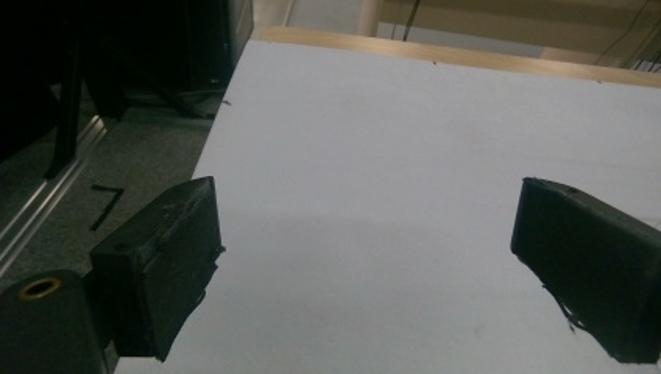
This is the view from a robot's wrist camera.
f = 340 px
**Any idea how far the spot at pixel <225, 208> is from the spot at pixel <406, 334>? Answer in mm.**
Roughly 115 millimeters.

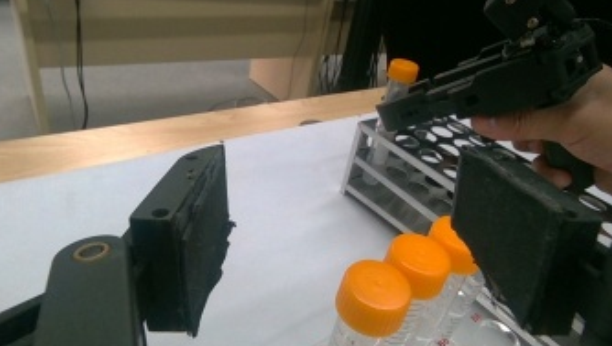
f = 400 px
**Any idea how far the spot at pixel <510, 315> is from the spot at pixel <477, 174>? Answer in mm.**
Roughly 213 millimeters.

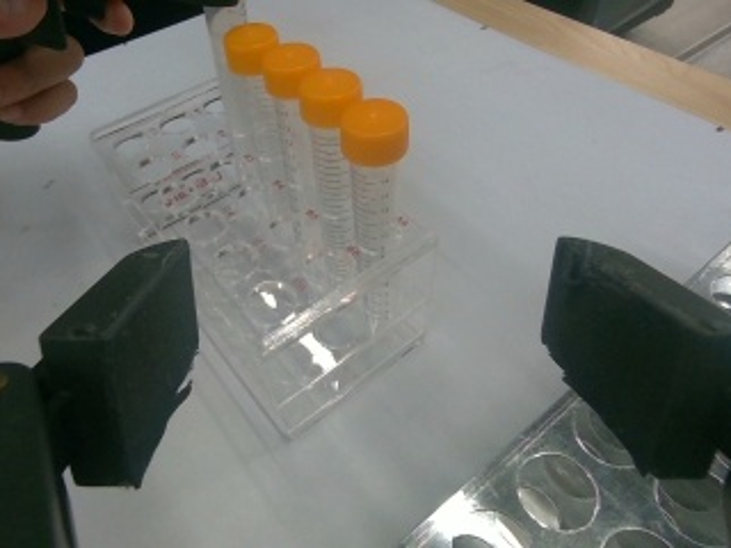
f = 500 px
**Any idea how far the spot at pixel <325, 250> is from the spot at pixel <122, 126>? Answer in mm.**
Roughly 129 millimeters.

